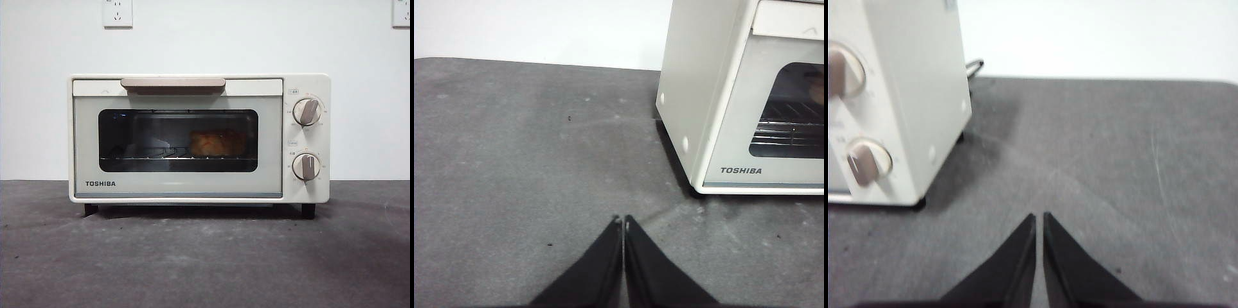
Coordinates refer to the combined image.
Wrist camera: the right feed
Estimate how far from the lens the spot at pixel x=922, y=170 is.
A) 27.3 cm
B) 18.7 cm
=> A
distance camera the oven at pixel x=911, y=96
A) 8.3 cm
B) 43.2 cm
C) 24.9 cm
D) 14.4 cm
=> C
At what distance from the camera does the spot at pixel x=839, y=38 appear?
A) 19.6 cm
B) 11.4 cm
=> A
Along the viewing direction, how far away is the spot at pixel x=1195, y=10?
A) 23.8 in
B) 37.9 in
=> A
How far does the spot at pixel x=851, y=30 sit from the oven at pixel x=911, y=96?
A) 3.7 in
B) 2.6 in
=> B
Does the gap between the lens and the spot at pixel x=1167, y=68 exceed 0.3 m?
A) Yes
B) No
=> A
